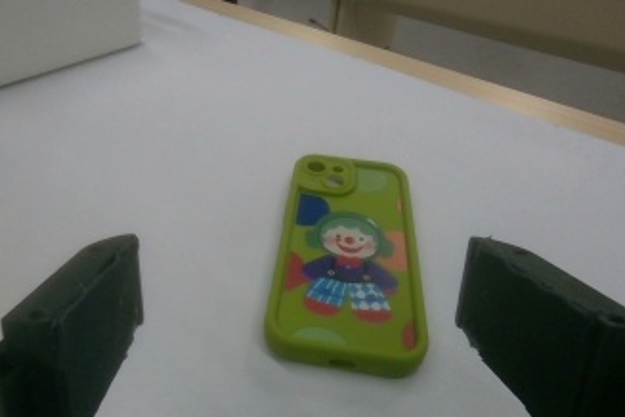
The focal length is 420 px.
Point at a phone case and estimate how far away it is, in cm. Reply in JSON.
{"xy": [344, 320], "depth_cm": 19.3}
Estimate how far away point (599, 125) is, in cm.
38.9
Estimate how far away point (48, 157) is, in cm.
30.0
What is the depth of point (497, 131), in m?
0.341
